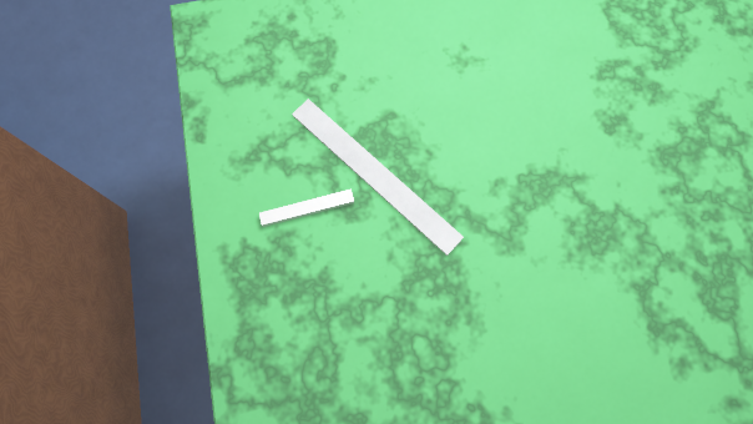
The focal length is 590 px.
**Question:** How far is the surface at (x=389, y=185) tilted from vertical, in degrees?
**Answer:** ~90°.

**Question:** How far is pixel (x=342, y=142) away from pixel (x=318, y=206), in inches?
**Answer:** ~2.9 in.

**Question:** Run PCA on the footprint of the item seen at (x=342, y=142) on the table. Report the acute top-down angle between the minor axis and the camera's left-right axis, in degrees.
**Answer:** ~51°.

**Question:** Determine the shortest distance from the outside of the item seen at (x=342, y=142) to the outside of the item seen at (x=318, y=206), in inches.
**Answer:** ~0.7 in.

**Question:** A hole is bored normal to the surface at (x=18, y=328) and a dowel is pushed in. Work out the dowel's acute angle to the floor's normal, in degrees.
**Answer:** ~90°.

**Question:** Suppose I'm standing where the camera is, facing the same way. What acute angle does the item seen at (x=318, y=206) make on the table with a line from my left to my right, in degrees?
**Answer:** ~15°.

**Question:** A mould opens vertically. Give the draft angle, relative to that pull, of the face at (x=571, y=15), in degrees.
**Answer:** ~90°.

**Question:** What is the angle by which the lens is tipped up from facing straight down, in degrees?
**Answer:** ~15°.

